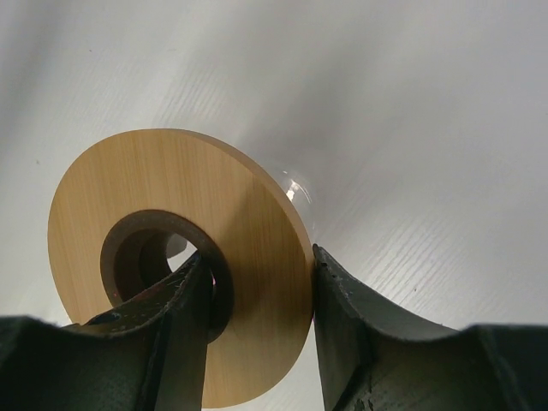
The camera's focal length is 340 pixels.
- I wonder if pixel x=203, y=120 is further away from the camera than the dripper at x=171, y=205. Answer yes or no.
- Yes
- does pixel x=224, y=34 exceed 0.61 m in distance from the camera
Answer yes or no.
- No
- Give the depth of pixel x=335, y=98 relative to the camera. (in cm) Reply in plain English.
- Pixel x=335, y=98 has a depth from the camera of 25.1 cm.
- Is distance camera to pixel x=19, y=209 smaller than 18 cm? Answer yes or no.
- No
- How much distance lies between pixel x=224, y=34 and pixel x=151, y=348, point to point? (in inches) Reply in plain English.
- Straight-line distance, pixel x=224, y=34 to pixel x=151, y=348: 10.2 in.
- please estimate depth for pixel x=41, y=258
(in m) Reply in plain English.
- The z-distance from the camera to pixel x=41, y=258 is 0.342 m.
